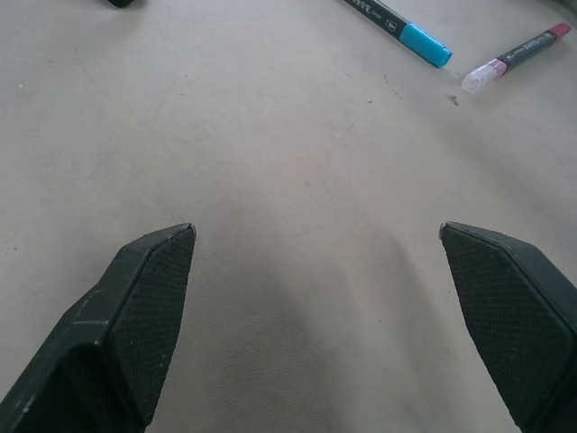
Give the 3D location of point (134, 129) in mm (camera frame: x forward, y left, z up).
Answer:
(139, 61, 35)

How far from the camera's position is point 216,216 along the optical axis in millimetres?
124

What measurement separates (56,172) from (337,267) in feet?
0.341

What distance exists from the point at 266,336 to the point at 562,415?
0.229ft

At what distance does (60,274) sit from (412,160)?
0.450 feet

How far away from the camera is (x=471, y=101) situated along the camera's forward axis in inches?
7.27

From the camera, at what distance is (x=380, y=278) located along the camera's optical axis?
4.74 inches

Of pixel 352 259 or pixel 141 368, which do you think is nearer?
pixel 141 368

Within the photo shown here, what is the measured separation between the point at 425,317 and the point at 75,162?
5.22 inches

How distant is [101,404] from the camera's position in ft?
0.195

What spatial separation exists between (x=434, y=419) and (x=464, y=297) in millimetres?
39

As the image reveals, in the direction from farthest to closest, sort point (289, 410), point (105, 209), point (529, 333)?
point (105, 209) → point (289, 410) → point (529, 333)

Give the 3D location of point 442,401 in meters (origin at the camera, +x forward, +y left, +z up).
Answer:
(0.103, -0.045, -0.054)

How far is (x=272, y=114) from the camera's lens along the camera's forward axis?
15.5 cm

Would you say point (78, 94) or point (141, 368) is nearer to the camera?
point (141, 368)

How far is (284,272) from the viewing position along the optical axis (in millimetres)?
117

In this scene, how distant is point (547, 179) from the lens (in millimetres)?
162

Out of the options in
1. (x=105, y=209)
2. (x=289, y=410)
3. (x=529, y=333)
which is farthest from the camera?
(x=105, y=209)

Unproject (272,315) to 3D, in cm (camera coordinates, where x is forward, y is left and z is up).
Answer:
(10.9, 0.5, -3.0)

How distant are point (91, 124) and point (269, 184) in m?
0.073

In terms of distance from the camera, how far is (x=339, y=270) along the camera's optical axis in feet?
0.394

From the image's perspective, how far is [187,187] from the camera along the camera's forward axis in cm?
12.9

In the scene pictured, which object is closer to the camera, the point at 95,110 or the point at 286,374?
the point at 286,374
